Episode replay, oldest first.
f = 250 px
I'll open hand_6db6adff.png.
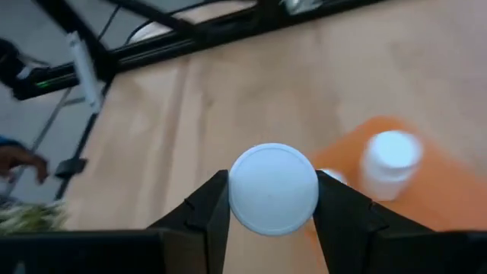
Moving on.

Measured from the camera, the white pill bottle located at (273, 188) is 92 mm away.
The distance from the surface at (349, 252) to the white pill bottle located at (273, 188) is 33 mm.
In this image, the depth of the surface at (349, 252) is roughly 69 mm.
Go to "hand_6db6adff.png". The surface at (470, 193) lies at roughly 229 mm from the camera.
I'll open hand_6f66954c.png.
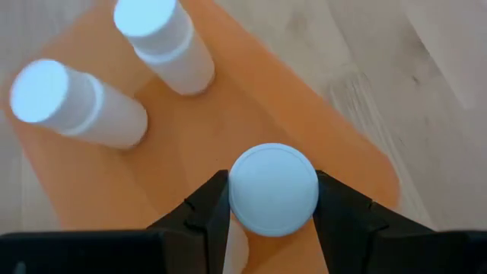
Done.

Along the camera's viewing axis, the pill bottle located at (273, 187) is 94 mm out.
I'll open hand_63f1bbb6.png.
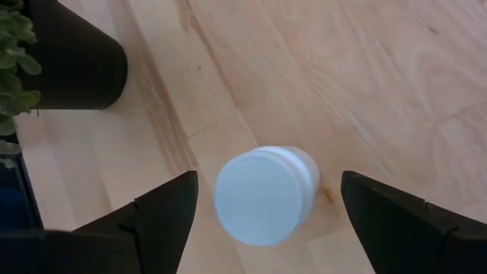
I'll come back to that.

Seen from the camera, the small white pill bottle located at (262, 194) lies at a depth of 101 mm.
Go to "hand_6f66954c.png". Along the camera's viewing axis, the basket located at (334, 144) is 162 mm out.
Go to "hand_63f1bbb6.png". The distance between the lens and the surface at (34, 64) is 96 mm.
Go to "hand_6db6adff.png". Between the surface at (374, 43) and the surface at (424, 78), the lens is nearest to the surface at (424, 78).
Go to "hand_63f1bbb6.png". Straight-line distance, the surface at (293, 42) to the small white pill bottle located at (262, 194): 110 mm.
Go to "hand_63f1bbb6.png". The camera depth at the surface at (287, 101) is 165 mm.
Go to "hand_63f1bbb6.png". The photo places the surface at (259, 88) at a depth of 172 mm.
